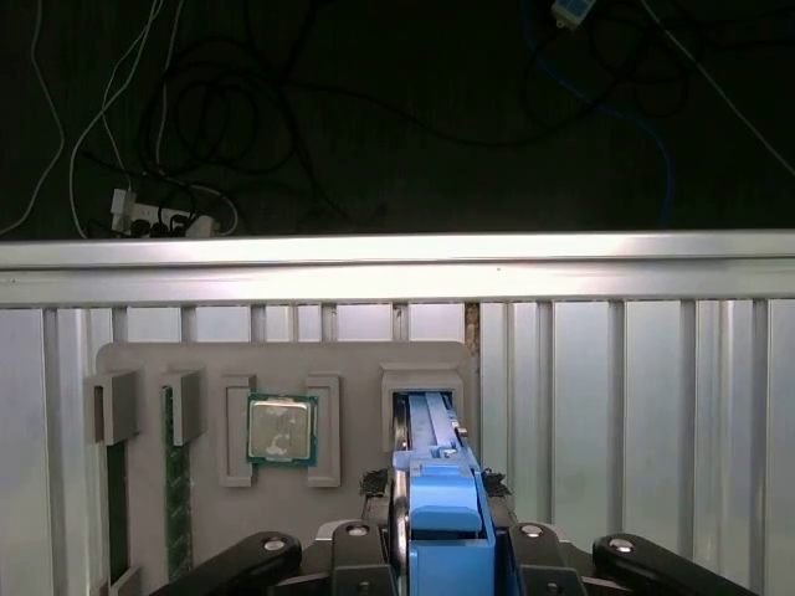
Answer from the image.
Width across the processor chip located at (278, 428), please. Give it in cm.
=> about 3.6 centimetres
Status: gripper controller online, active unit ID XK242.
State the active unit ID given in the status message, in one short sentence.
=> The active unit ID is XK242.
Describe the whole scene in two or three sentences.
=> A black gripper reaches in from the bottom of the view, with a blue part between its fingers. Beyond it, a grey holder with a square chip and green circuit boards rests on a ridged, silvery surface. Past the edge of that surface is a dark area with tangled cables and a power strip.
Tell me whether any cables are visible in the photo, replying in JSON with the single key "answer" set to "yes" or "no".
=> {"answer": "yes"}
Which is the more faraway one, the grey holder tray located at (360, 371) or the object located at (435, 479)?
=> the grey holder tray
What distance is the processor chip located at (278, 428) from the camera at, in cm?
=> about 25.4 centimetres
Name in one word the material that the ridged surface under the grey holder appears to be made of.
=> Metal
